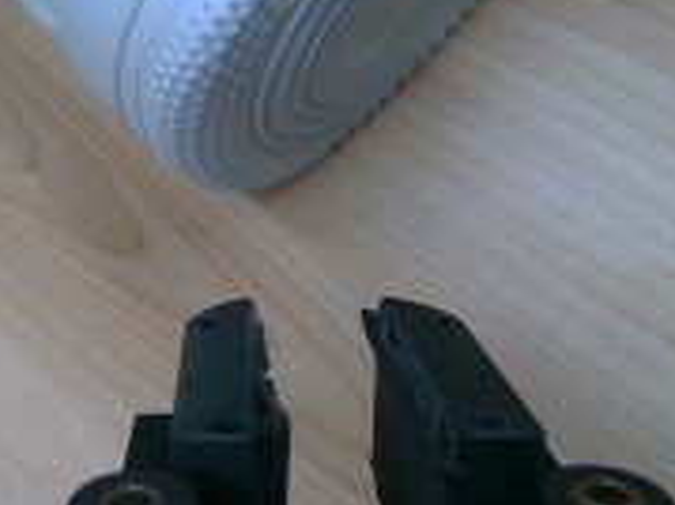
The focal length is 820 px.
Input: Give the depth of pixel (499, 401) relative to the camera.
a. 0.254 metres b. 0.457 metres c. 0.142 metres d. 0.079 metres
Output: d. 0.079 metres
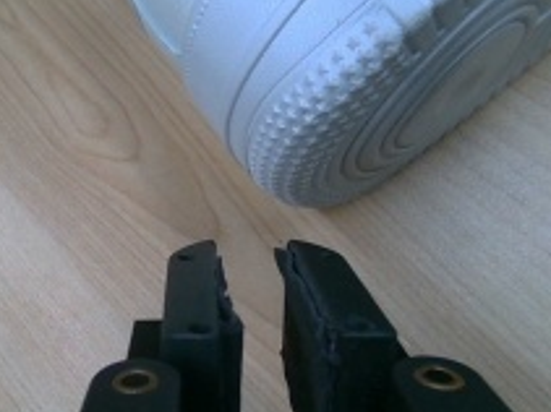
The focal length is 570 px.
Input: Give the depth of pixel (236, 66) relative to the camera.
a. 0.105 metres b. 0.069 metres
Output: a. 0.105 metres
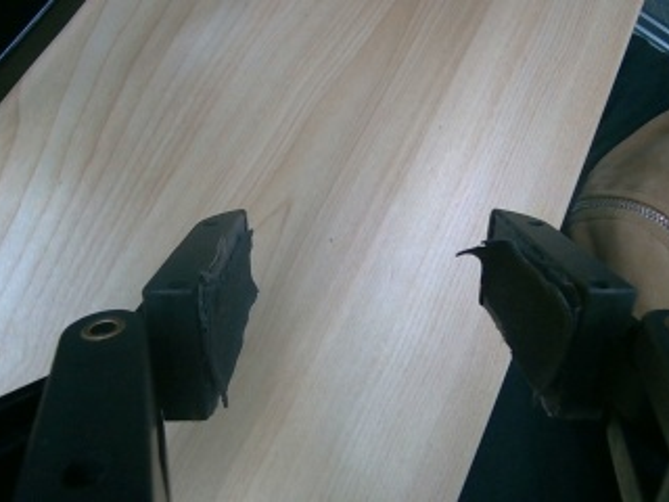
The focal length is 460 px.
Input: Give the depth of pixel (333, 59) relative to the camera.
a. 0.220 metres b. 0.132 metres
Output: a. 0.220 metres
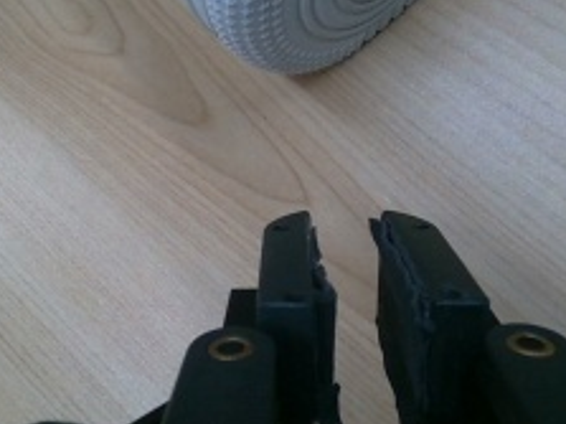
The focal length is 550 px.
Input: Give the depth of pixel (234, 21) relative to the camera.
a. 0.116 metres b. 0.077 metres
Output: a. 0.116 metres
